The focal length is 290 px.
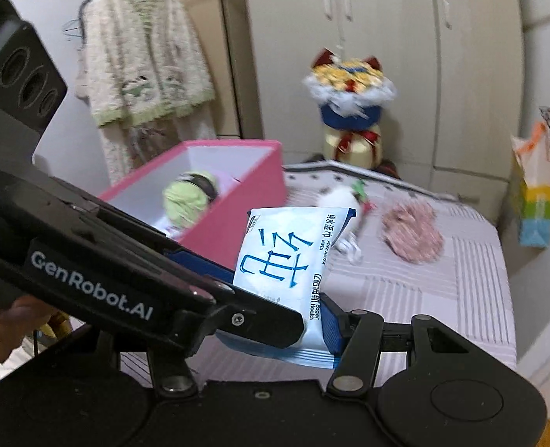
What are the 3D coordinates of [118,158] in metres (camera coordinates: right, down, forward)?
(-0.621, -0.266, 1.019)

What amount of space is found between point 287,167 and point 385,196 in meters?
0.26

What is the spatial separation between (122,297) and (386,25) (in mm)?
1077

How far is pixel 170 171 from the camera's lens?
0.51 m

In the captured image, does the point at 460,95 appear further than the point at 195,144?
Yes

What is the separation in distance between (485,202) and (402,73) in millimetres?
602

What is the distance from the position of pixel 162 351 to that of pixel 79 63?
171.8cm

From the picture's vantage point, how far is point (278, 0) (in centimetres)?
84.1

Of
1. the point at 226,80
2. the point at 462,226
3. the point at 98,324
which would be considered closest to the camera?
the point at 98,324

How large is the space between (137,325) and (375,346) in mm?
64

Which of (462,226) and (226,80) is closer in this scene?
(462,226)

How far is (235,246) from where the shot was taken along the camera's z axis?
36.9 cm

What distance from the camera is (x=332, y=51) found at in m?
0.90

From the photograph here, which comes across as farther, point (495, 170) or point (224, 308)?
point (495, 170)

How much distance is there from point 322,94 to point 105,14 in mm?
860

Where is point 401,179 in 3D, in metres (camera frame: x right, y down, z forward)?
(0.460, -0.161, 0.980)

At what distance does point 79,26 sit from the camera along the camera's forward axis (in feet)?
3.10

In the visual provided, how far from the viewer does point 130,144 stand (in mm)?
1076

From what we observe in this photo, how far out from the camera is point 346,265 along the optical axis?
1.203ft

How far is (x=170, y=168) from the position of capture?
1.661 ft

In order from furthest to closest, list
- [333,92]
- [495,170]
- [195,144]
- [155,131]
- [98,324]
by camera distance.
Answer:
[155,131] > [495,170] > [333,92] > [195,144] > [98,324]

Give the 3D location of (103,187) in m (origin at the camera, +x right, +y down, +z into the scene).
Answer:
(-1.024, -0.224, 1.512)

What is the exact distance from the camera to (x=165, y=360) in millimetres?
66
